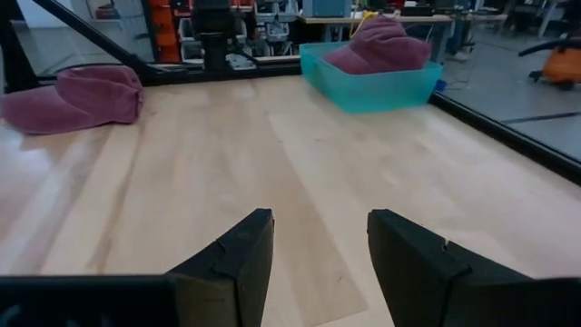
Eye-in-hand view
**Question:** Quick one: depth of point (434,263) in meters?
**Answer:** 0.066

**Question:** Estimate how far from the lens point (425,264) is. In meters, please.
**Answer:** 0.069

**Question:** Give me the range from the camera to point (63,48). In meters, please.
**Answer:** 3.084

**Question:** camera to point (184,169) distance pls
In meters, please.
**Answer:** 0.357

